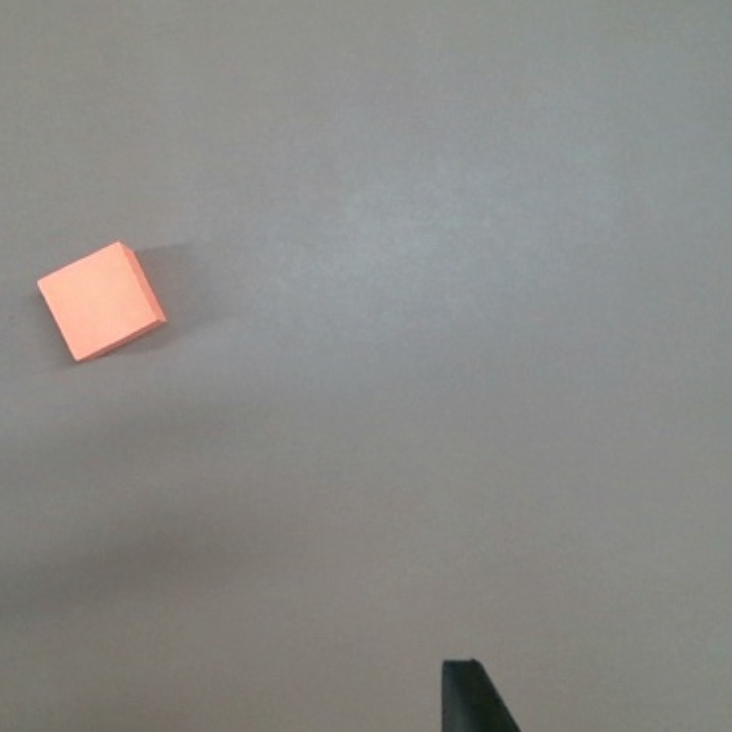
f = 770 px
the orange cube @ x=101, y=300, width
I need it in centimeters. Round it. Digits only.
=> 7
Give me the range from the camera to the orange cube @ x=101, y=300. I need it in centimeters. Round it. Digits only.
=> 51
